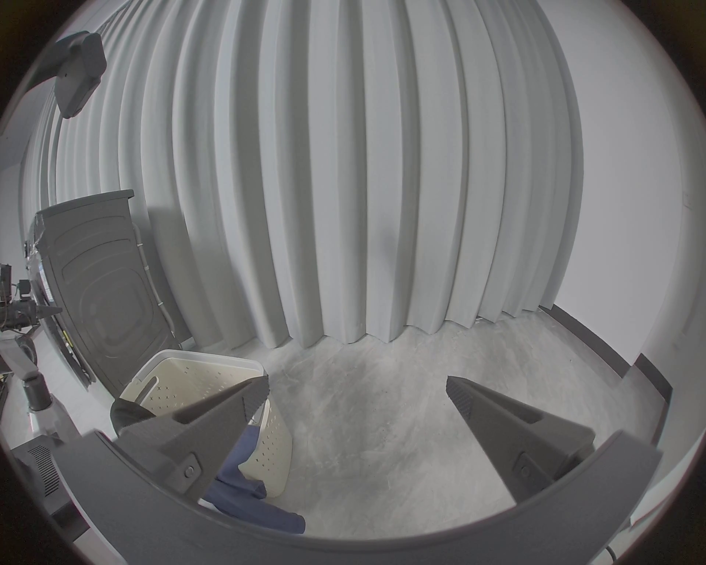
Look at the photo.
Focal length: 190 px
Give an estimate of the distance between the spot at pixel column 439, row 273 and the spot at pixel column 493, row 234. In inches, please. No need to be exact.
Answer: 12in
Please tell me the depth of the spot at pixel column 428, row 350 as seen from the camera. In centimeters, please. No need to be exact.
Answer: 86cm
